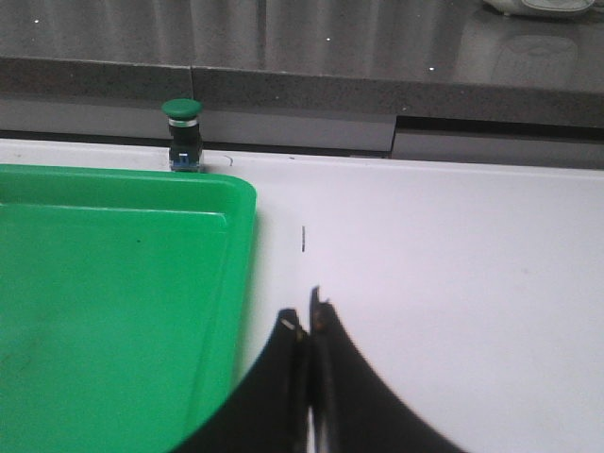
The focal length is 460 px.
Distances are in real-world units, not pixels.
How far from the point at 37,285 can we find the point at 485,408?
0.308 meters

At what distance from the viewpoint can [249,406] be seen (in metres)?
0.073

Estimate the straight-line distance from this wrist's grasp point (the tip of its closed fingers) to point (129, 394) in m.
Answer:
0.194

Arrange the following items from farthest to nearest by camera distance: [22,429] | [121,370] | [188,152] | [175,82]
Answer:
[175,82] → [188,152] → [121,370] → [22,429]

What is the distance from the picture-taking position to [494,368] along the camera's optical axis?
0.300m

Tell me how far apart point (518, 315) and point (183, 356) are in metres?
0.238

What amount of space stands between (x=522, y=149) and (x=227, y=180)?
35.5 cm

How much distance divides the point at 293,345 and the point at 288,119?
17.95 inches

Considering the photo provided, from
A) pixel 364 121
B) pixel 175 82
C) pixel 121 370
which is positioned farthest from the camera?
pixel 364 121

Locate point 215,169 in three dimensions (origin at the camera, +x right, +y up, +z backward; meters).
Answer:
(-0.090, 0.050, -0.502)

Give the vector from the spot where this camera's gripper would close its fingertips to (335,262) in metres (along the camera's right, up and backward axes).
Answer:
(0.027, -0.007, -0.264)

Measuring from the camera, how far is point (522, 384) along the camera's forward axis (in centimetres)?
29.1

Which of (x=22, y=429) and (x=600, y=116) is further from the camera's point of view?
(x=600, y=116)

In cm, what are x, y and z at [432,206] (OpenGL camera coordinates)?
(13.3, 0.9, -46.4)

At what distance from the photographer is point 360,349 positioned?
306 millimetres

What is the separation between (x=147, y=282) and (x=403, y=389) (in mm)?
194

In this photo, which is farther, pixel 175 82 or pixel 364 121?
pixel 364 121

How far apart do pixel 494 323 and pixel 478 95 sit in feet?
0.899

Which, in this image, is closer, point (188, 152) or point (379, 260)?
point (379, 260)

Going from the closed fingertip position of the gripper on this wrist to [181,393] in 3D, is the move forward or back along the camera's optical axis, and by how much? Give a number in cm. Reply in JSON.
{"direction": "forward", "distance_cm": 15.4}

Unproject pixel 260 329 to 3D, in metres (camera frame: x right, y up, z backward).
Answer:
(-0.026, -0.077, -0.313)

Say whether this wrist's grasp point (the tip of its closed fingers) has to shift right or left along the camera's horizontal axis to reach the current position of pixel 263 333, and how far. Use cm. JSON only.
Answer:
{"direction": "left", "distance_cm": 2.7}

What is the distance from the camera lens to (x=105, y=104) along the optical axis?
51.3 centimetres

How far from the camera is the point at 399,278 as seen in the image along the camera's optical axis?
36.8 centimetres

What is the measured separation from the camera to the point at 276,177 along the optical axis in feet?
1.618

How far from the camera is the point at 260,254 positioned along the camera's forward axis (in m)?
0.382

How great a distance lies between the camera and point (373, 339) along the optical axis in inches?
12.37
